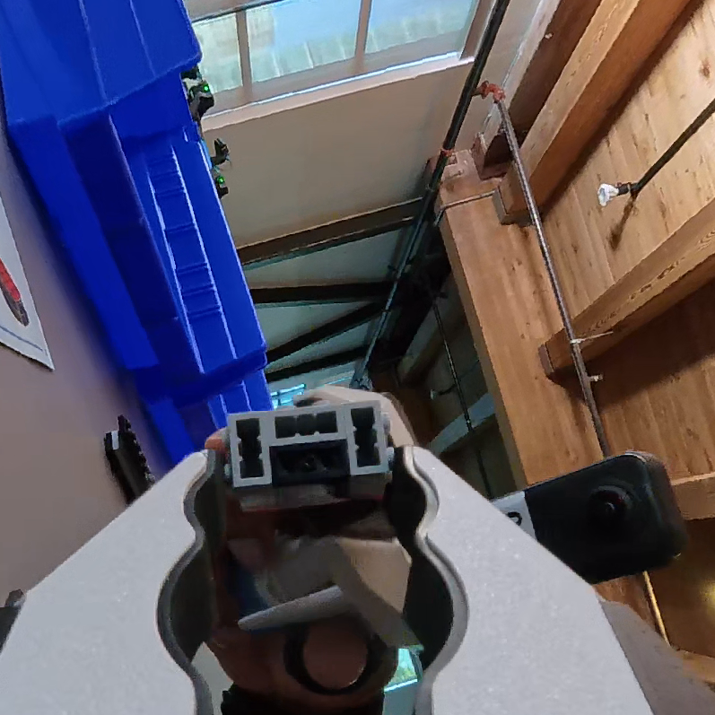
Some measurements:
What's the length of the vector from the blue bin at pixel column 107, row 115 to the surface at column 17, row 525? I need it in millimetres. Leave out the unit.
234
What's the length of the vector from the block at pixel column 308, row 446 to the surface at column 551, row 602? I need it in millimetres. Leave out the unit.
72
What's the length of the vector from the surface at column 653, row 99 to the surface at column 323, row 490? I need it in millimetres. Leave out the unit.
4728
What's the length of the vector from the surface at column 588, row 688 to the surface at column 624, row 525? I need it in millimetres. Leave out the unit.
208
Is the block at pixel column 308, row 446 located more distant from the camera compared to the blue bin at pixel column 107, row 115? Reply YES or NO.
NO.
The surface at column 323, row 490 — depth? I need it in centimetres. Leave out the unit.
15.2
